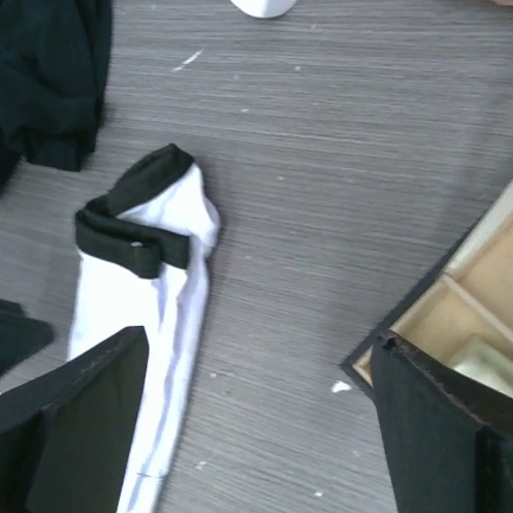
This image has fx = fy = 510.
Question: Measure the sideways offset of the white cloth near (x=143, y=254) from the jaws. Reply in plain English.
Answer: About 6.9 cm left, I think.

Question: How far from the camera would you say the white cloth near (x=143, y=254) is? Reply in plain English.
Answer: The white cloth near (x=143, y=254) sits about 30.8 cm away.

